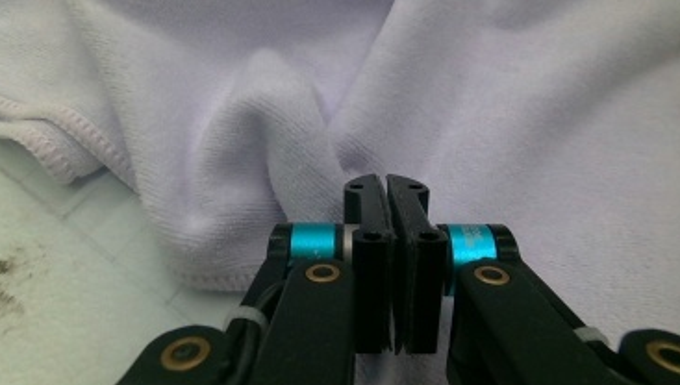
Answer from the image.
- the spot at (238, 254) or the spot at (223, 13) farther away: the spot at (223, 13)
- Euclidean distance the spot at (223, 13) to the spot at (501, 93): 10.5 centimeters
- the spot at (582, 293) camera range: 12.0 centimeters
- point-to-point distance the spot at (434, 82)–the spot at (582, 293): 8.5 centimeters
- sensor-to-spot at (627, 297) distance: 12.0 centimeters
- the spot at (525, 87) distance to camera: 14.7 centimeters
